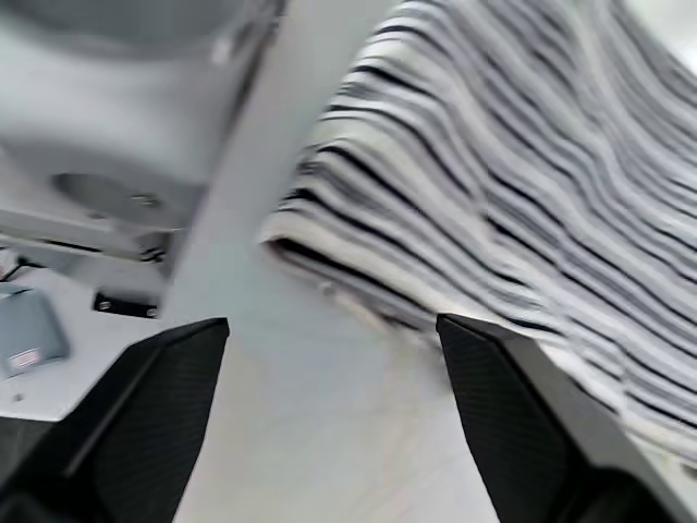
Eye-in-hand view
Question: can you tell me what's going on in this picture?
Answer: two dark gripper fingers are reaching over a pale surface with a striped piece of fabric on it, and some light-coloured equipment sits off to the left.

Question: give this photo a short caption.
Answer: a gripper hovers by some striped fabric on a pale work surface.

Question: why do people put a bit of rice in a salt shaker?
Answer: the rice soaks up moisture so the salt doesn't clump.

Question: depth of the shirt at <468, 207>
Give it in millimeters. Number only.
Answer: 128

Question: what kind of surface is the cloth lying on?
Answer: a smooth, whitish tabletop

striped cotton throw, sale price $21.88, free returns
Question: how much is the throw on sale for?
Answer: $21.88

